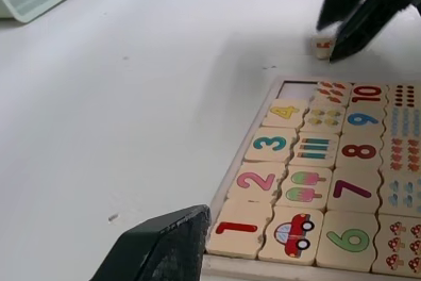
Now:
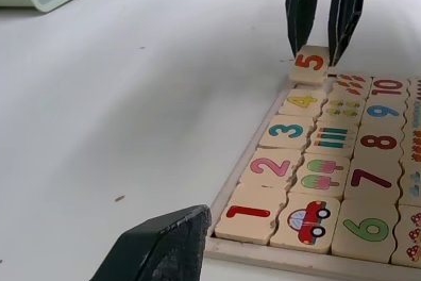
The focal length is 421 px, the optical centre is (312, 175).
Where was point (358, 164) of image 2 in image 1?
[340, 175]
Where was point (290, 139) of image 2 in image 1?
[274, 152]
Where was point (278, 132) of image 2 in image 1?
[262, 145]
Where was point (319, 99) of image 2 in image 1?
[301, 109]
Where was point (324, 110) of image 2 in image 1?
[306, 120]
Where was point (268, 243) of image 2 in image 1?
[256, 257]
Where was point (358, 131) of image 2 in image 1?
[340, 141]
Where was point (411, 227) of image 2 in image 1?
[390, 236]
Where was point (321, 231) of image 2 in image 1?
[306, 244]
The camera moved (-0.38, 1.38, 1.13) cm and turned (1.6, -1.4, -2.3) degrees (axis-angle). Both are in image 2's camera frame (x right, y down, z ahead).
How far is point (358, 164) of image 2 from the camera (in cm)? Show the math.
Same point in image 1: (340, 175)
Lens distortion: small
Without the rotation = (340, 175) rotated by (-1.6, 1.4, 2.3) degrees = (350, 188)
Parallax in y = 188 - 164 = 24 px
Pixels from centre = 188 - 175 = 13 px
Depth = (focal length * move down - pixels from centre * move ahead) / parallax = (421 * 1.38 - 13 * 1.13) / 24 = (580.98 - 14.69) / 24 = 566.29 / 24 = 23.6 cm
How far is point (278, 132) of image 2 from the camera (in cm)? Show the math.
Same point in image 1: (262, 145)
Lens distortion: small
Without the rotation = (262, 145) rotated by (-1.6, 1.4, 2.3) degrees = (273, 155)
Parallax in y = 155 - 132 = 23 px
Pixels from centre = 155 - 175 = -20 px
Depth = (focal length * move down - pixels from centre * move ahead) / parallax = (421 * 1.38 - (-20) * 1.13) / 23 = (580.98 - (-22.6)) / 23 = 603.58 / 23 = 26.2 cm
